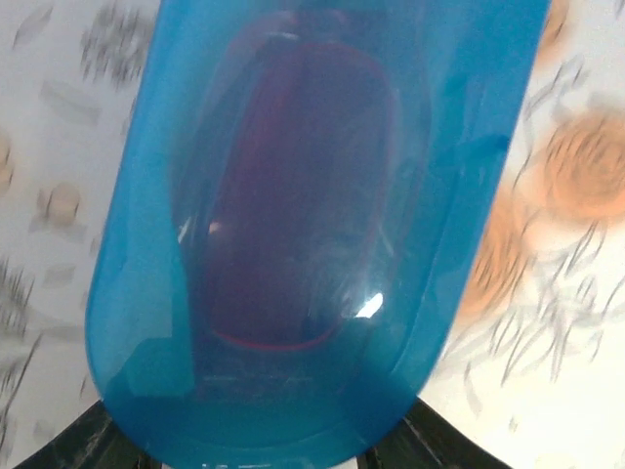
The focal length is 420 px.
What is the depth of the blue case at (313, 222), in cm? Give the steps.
Physical size ≈ 8.4 cm
Edges: (119, 173), (471, 262)
Size in pixels = √((471 − 119)² + (262 − 173)²) = 363 px
Distance from the camera = focal length × physical size ÷ size in pixels = 420 × 8.4 ÷ 363 = 9.7 cm
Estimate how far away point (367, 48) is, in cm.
8.9
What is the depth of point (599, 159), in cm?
9.9
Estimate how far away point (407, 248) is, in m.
0.094
